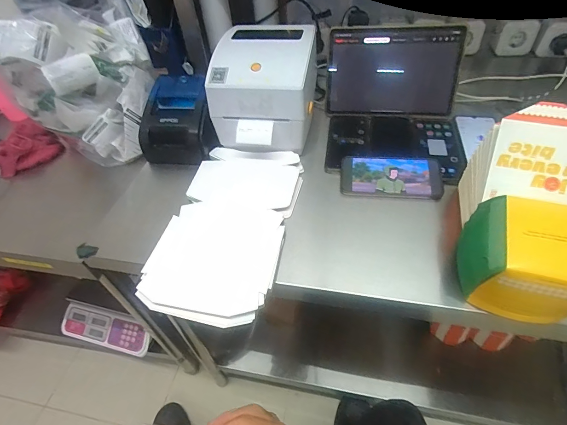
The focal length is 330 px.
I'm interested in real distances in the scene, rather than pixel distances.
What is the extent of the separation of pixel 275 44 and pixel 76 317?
1023 mm

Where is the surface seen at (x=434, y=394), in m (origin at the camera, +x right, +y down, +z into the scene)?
(0.427, 0.516, 0.932)

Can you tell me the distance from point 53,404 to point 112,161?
3.204 feet

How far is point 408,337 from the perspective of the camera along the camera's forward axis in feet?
3.319

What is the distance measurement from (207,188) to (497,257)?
16.98 inches

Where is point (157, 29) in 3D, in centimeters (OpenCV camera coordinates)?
(-27.4, -39.6, 71.4)

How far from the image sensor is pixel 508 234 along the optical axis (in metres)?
0.347

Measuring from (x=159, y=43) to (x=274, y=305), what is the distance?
76.8cm

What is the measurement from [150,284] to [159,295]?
0.071 feet

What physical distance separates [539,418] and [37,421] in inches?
60.81

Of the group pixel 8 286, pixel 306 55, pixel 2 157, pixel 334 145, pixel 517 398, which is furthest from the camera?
pixel 8 286

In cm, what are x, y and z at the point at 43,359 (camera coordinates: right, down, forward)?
(-89.3, 54.8, 123.0)

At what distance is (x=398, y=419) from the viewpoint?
0.555 m

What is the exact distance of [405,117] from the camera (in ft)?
2.205

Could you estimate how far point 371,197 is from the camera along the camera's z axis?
54.2 cm

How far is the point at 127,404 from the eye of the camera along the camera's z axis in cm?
110.9

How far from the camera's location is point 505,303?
0.413m

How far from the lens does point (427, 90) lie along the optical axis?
25.41 inches

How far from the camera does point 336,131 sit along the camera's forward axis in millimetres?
649

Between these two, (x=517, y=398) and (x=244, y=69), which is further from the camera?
(x=517, y=398)

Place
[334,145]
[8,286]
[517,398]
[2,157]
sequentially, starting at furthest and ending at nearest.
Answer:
[8,286] → [517,398] → [2,157] → [334,145]

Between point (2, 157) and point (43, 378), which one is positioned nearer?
point (2, 157)

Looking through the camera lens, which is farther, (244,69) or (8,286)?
(8,286)
